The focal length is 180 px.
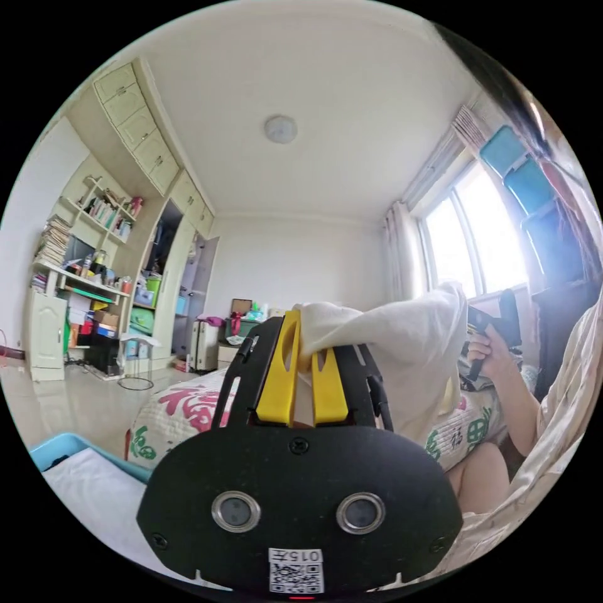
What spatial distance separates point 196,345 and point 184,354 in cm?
72.1

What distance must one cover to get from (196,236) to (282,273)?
2.64 m

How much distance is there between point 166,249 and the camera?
10.358 feet

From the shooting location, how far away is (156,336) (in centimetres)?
292.2

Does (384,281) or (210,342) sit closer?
(210,342)

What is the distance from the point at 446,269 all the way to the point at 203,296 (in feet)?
19.27

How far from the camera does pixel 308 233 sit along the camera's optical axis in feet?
15.87

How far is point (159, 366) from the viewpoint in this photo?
2976 mm

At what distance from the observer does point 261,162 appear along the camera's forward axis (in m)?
3.10

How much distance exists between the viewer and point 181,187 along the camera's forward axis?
9.729 feet

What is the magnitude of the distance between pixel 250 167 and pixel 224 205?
1691 mm

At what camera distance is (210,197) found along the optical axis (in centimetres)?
405.9

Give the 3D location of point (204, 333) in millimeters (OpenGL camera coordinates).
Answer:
(-2180, -548, -3501)

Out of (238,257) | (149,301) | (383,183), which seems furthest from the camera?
(238,257)

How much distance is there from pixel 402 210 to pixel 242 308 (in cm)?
495.7

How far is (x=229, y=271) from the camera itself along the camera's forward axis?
4.48m

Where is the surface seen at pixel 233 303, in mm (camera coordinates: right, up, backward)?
(-1822, 131, -4356)

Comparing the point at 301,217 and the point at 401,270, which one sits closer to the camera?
the point at 401,270

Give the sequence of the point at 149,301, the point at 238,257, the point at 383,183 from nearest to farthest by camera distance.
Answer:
the point at 149,301 → the point at 383,183 → the point at 238,257

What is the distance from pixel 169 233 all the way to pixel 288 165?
124.38 inches

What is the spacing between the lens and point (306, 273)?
4.71 metres

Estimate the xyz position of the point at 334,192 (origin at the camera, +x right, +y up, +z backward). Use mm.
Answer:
(785, 2983, -3938)
